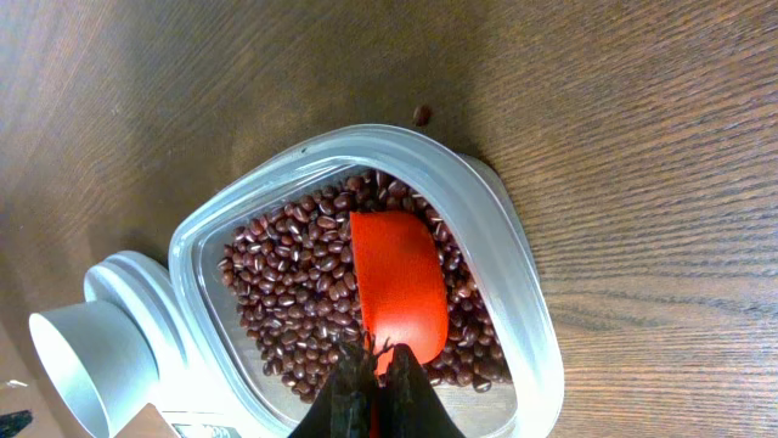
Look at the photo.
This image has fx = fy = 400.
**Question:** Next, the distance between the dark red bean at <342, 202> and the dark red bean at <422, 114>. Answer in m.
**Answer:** 0.053

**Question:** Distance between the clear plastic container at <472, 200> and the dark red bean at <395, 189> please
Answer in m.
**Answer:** 0.050

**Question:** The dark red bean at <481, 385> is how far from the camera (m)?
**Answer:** 0.143

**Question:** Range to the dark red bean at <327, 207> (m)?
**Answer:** 0.160

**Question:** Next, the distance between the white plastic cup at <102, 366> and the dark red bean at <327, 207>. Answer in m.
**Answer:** 0.252

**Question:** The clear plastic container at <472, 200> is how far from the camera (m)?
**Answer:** 0.096

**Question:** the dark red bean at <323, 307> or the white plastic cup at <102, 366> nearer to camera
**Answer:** dark red bean

